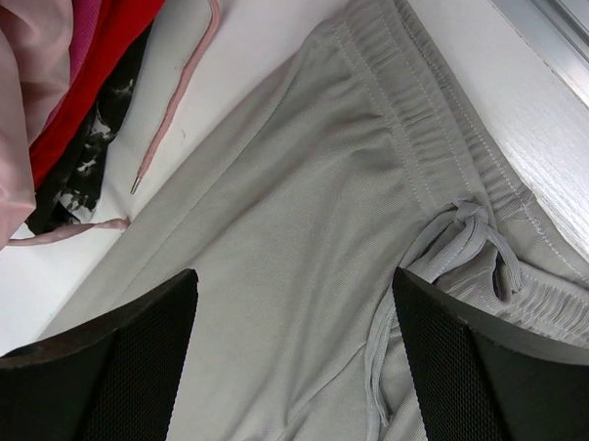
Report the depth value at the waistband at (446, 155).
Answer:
20.2 centimeters.
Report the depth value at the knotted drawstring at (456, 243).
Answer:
19.7 centimeters.
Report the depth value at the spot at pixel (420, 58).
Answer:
20.0 centimeters.
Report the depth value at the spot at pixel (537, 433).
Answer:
6.2 centimeters.
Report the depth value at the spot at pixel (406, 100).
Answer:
20.5 centimeters.
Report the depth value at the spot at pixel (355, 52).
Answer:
21.5 centimeters.
